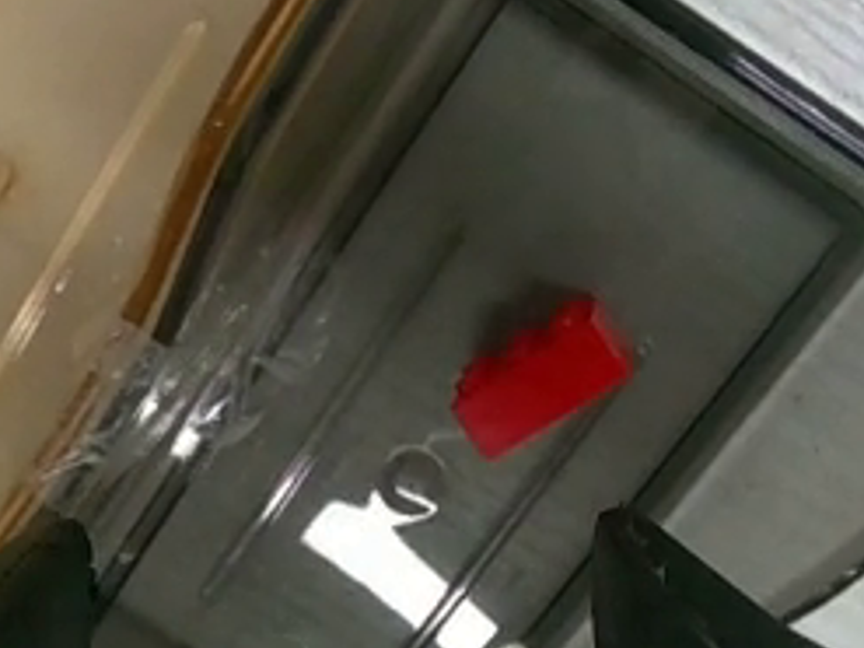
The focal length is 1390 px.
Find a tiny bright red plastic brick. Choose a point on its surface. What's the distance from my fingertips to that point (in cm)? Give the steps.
Where the fingertips would meet: at (339, 547), depth ≈ 14.9 cm
Tiny bright red plastic brick: at (564, 366), depth ≈ 19.0 cm
Ahead = object depth - fingertip depth = 19.0 - 14.9 = 4.1 cm
Right of the fingertips ≈ 2.9 cm
Down from the fingertips ≈ -1.9 cm
Distance = sqrt(ahead^2 + right^2 + down^2) = sqrt(4.1^2 + 2.9^2 + (-1.9)^2) = 5.4 cm
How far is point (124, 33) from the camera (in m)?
0.21
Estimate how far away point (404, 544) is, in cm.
21.8
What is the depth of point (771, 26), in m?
0.19
